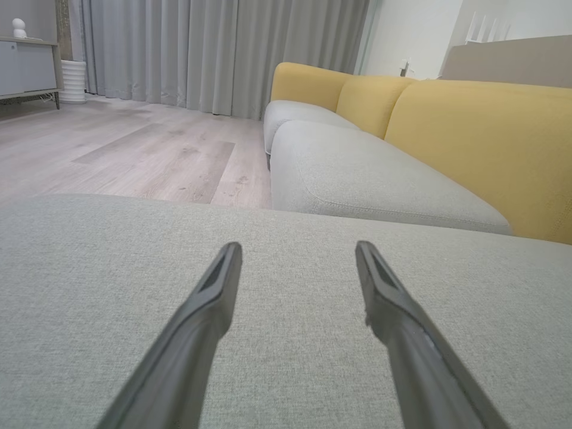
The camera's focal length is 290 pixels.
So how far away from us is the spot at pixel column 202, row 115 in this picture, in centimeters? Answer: about 328.7 cm
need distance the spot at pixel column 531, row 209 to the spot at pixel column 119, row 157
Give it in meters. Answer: about 1.805 m
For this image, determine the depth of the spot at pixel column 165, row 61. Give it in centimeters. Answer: about 327.1 cm
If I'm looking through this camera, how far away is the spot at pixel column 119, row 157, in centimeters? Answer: about 161.7 cm
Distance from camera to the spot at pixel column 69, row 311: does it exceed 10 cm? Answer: yes
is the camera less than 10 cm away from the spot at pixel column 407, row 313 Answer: yes
